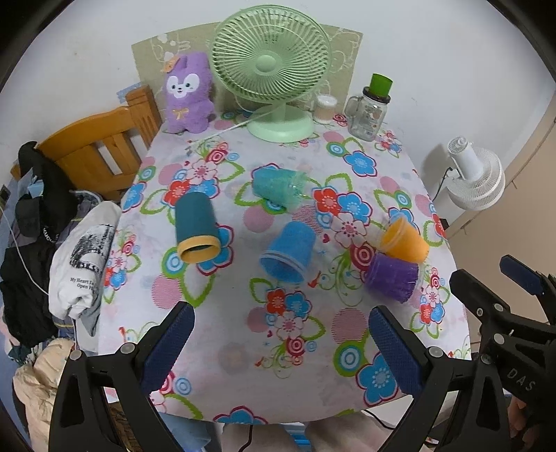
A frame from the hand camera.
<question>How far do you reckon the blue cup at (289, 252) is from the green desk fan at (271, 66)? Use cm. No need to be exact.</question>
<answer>31</answer>
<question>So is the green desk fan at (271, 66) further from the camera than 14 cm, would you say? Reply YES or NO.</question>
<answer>YES.</answer>
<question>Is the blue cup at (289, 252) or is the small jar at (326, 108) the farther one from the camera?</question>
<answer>small jar</answer>
